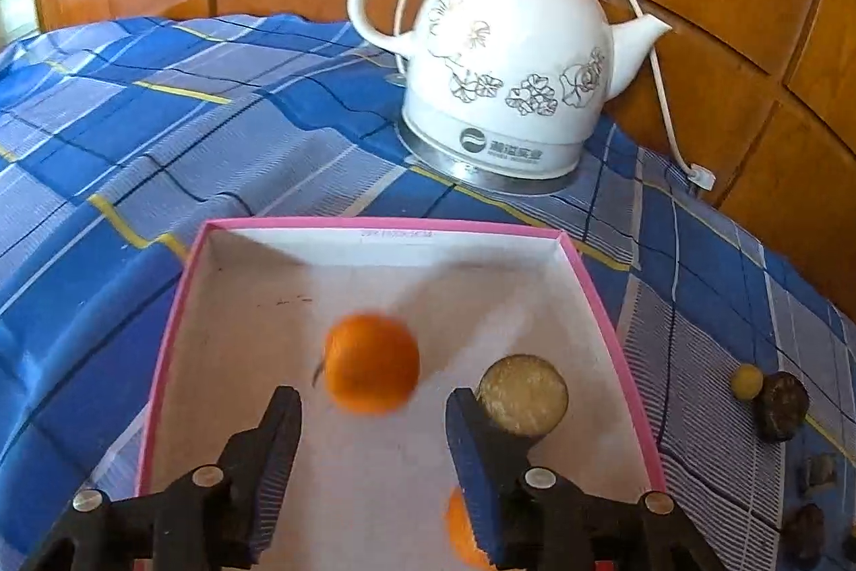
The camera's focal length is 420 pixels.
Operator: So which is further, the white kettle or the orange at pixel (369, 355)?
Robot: white kettle
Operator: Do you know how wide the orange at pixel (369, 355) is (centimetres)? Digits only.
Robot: 3.5
